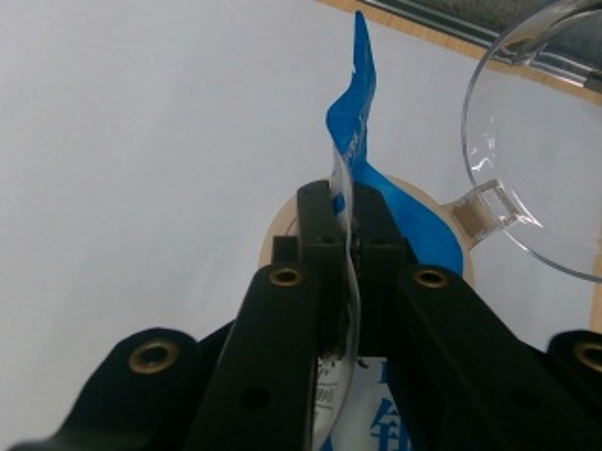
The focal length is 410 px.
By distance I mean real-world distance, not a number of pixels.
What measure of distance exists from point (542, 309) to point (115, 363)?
0.847ft

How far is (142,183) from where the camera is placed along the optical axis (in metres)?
0.25

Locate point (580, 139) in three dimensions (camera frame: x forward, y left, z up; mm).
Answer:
(284, -198, 61)

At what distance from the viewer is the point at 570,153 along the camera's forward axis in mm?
281

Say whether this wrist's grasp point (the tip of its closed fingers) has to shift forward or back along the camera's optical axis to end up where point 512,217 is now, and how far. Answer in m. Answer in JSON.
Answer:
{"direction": "forward", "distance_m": 0.029}

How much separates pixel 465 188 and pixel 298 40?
15.4 centimetres

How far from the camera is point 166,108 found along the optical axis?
0.26 m

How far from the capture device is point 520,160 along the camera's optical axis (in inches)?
10.88

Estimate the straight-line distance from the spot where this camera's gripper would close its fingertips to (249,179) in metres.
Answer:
0.15

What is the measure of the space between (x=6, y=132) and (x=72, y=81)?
0.05 meters

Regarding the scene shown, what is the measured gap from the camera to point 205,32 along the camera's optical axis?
0.28m

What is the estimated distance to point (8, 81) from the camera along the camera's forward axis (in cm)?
25.9

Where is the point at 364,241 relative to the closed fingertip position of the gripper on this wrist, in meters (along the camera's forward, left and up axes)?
(-0.023, -0.002, -0.001)

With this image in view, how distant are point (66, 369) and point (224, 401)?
0.678 ft

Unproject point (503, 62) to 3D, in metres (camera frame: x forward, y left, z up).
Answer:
(0.119, -0.060, 0.048)

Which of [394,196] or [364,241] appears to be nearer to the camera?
[364,241]

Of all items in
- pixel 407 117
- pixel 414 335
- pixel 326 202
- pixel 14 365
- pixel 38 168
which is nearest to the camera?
pixel 414 335

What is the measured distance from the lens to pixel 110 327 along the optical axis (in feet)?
0.73

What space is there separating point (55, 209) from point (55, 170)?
0.03 metres

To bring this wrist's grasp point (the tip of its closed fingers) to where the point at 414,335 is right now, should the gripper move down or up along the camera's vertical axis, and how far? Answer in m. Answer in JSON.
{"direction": "down", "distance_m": 0.017}

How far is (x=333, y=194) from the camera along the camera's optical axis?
0.382ft

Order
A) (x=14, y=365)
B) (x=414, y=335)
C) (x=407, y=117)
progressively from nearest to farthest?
(x=414, y=335), (x=14, y=365), (x=407, y=117)

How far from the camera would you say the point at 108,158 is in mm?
251

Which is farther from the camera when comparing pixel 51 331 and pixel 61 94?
pixel 61 94

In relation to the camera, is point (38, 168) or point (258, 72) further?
point (258, 72)

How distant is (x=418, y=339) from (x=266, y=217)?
186mm

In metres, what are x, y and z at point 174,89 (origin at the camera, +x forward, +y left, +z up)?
(0.268, 0.083, 0.089)
